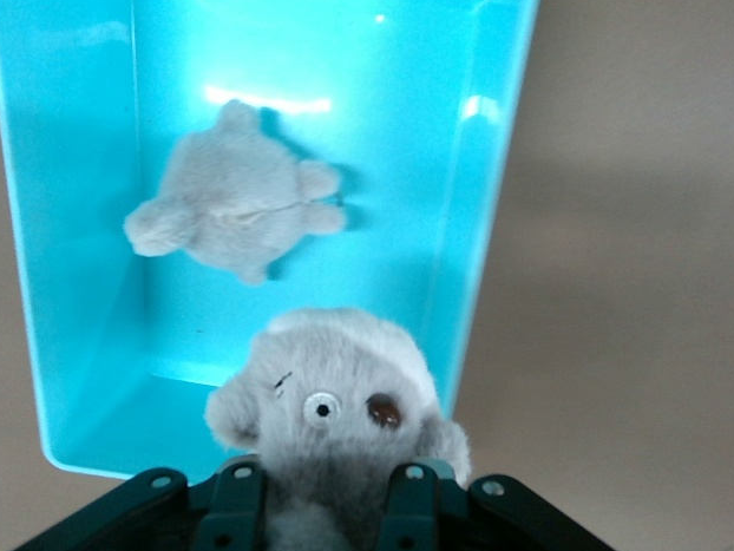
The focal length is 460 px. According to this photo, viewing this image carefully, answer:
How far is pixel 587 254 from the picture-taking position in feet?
1.04

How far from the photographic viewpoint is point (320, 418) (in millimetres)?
120

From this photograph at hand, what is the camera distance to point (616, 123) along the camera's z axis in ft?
0.95

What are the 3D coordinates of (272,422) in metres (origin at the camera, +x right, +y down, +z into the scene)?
(-0.025, 0.040, 0.122)

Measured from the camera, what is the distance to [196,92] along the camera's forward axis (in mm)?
305

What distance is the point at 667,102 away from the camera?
284mm

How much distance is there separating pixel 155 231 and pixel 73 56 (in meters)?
0.11

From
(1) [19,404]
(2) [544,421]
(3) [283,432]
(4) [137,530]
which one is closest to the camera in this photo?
(4) [137,530]

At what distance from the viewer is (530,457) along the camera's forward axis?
0.37 metres

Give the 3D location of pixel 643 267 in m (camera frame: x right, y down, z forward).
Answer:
(0.195, -0.006, 0.317)

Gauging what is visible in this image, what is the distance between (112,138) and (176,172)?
78mm

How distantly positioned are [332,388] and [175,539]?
0.165 ft

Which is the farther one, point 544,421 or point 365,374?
point 544,421

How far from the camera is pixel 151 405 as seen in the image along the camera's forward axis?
343 mm

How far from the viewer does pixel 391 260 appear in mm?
330

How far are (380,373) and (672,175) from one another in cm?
27.5

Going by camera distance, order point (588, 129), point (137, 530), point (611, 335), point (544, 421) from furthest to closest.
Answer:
point (544, 421) → point (611, 335) → point (588, 129) → point (137, 530)

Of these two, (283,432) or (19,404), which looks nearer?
(283,432)

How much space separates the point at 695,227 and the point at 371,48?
0.813 ft

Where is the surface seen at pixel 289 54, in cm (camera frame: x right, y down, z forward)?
(-4.9, -14.1, 29.4)

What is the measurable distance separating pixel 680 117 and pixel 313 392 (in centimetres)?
29.9

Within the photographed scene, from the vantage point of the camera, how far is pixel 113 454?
297mm

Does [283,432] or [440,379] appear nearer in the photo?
[283,432]
